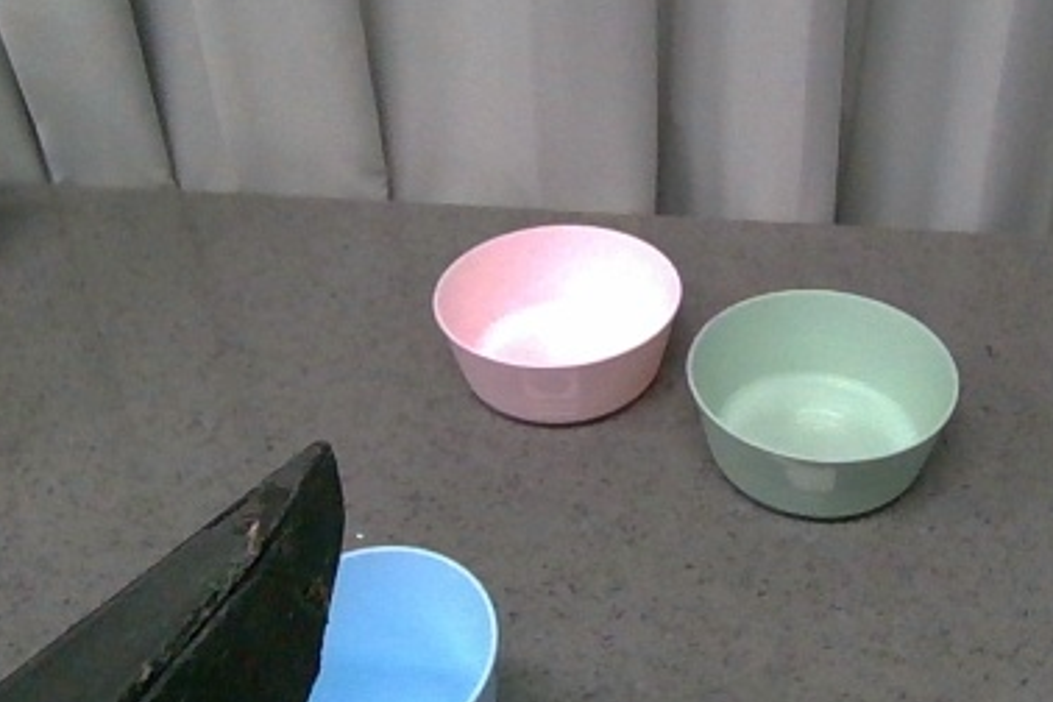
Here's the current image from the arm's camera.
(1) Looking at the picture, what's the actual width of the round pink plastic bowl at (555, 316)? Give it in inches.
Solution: 4.4
